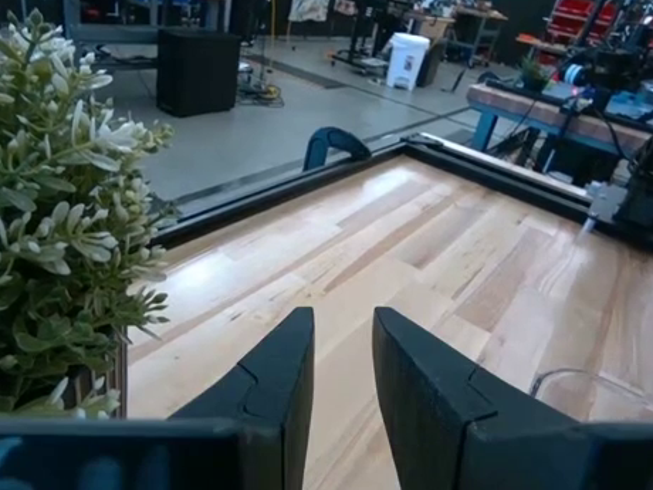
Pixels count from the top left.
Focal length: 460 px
Of the point at (x=348, y=303) and the point at (x=568, y=303), is the latter farther from the camera?
A) No
B) Yes
B
If you measured straight from the point at (x=337, y=155) to the point at (x=237, y=122) with a ruler, what would you get?
A) 295.7 cm
B) 810.2 cm
C) 489.5 cm
A
Less than 70 cm between the lens and the point at (x=516, y=347)?
A) Yes
B) No
A
Let me know how far beyond the point at (x=337, y=155) the point at (x=237, y=122) sits along the viewing direction.
A) 276.3 cm
B) 559.0 cm
A
Say the depth of the point at (x=476, y=378).
A) 3.2 cm
B) 7.2 cm
C) 2.1 cm
D) 4.8 cm
B
